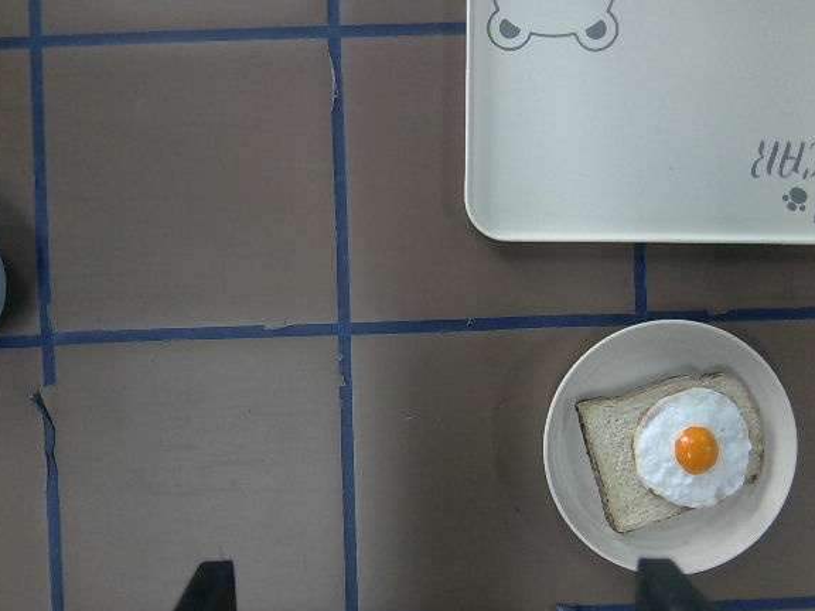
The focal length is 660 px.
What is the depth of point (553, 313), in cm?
52.8
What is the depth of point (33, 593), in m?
0.531
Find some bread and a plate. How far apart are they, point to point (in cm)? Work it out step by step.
Bread: at (609, 420), depth ≈ 51.0 cm
Plate: at (650, 352), depth ≈ 52.1 cm
Offset across the image ≈ 6.4 cm
Depth offset = 52.1 - 51.0 = 1.1 cm
Total distance = √(offset across the image² + depth offset²) = √(6.4² + 1.1²) = 6.5 cm
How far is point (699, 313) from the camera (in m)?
0.529
